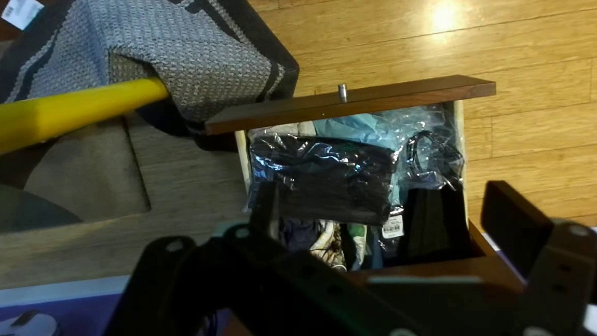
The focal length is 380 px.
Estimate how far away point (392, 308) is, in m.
0.077
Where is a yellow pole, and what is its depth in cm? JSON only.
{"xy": [78, 110], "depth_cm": 68.3}
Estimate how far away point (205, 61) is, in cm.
103.0
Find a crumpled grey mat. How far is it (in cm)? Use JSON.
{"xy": [181, 61], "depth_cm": 99.7}
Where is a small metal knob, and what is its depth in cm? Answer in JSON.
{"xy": [342, 93], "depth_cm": 49.6}
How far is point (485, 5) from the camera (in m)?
1.092
